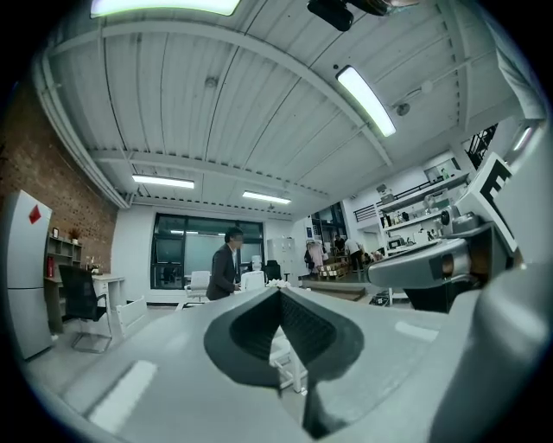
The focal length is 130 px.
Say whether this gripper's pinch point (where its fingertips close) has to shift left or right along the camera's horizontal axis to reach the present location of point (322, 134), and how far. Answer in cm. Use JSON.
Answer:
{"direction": "right", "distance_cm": 67.9}

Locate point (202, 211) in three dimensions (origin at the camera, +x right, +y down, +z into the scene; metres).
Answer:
(-2.267, -0.337, 3.571)

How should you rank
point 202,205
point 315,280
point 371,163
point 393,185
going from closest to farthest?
point 371,163, point 202,205, point 315,280, point 393,185

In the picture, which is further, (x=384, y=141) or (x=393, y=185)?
(x=393, y=185)

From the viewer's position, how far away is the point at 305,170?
2601 mm

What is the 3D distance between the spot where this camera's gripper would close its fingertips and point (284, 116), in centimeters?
198.4

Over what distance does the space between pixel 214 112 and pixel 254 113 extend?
0.51m

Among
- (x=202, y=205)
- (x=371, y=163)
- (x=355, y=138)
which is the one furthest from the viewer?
(x=202, y=205)

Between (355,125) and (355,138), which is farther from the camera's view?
(355,138)

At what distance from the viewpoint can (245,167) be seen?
93.37 inches

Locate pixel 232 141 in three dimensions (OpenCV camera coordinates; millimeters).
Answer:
(-715, -1254, 1756)

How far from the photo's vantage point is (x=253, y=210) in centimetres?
446.7

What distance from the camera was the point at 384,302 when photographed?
1719mm

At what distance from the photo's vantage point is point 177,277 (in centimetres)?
294.1

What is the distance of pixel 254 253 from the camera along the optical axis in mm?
4507

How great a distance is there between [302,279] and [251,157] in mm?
4213

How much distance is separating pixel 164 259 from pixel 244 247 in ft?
8.15

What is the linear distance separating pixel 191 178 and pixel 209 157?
0.83 m

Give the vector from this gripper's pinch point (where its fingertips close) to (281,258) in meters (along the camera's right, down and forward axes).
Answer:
(0.082, 1.088, 3.992)

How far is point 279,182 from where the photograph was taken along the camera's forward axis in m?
2.83

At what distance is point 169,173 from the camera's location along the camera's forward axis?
6.916 feet

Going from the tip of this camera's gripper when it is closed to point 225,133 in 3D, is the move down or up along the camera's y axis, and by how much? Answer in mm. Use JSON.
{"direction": "up", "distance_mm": 1346}

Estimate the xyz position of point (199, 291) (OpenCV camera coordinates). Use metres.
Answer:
(-1.756, 1.516, 2.437)

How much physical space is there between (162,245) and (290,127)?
4228 millimetres

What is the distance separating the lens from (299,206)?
175.33 inches

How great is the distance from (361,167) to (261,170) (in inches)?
87.62

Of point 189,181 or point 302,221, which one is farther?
point 302,221
